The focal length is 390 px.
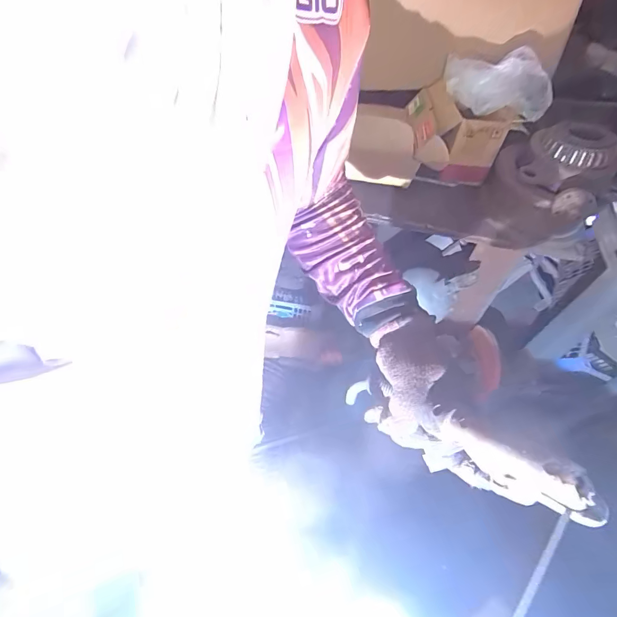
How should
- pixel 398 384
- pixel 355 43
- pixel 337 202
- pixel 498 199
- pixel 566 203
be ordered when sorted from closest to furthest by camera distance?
pixel 355 43, pixel 398 384, pixel 337 202, pixel 566 203, pixel 498 199

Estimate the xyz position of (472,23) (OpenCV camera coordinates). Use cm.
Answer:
(34.4, -59.9, 81.2)

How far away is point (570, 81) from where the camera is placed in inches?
43.47

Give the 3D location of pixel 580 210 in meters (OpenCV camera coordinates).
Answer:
(0.445, -0.160, 0.631)

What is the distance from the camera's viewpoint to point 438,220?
111.9cm

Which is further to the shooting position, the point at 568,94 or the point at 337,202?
the point at 568,94

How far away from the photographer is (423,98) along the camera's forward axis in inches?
34.87

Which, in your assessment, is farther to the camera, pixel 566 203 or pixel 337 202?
pixel 566 203

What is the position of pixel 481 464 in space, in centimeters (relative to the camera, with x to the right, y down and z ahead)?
(13.6, 12.3, 30.4)

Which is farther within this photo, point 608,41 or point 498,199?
point 608,41

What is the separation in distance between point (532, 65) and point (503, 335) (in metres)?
0.720

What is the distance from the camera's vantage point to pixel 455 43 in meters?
0.843

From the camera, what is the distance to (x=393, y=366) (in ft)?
1.166

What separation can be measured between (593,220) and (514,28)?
41.9cm

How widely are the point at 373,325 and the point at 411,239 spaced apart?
32.62 inches

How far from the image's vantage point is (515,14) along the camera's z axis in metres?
0.767

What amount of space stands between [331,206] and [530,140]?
56.0 centimetres

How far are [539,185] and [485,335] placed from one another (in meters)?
0.439

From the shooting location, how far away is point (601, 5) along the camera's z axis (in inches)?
41.75

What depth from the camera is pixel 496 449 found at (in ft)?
0.893

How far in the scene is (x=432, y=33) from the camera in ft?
2.827

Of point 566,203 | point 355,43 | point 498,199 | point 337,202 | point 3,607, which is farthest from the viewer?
point 3,607

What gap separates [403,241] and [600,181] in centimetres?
55.9
